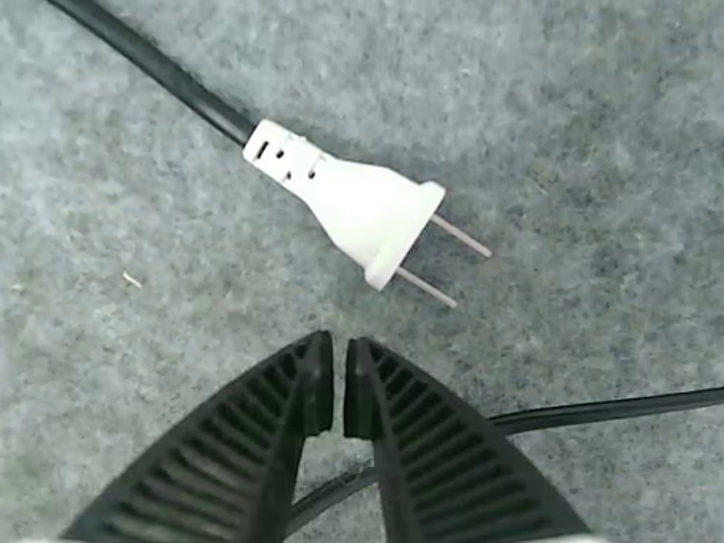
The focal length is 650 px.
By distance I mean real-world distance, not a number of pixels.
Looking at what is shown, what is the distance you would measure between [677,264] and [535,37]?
0.059 metres

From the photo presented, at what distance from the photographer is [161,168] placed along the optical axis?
0.446 feet

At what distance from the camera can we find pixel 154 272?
0.139 metres

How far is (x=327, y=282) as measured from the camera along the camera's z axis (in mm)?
141

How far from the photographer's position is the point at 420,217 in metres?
0.126

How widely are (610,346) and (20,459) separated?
13.1 cm

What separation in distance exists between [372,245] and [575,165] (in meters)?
0.050

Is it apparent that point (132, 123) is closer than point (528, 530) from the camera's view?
No

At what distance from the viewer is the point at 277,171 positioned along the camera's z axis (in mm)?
131

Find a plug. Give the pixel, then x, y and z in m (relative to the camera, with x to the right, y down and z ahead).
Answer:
[353, 207], at (-0.002, -0.013, 0.128)

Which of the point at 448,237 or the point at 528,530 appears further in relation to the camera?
the point at 448,237

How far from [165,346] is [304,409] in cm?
4.2

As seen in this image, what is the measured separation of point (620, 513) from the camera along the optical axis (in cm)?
15.2

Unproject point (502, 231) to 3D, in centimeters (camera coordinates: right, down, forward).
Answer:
(3.1, -0.9, 14.1)

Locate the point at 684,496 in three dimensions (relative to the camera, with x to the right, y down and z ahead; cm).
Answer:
(7.4, 5.2, 15.2)

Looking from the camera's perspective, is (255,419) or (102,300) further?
(102,300)

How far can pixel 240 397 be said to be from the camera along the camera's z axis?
109mm

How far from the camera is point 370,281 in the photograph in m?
0.129
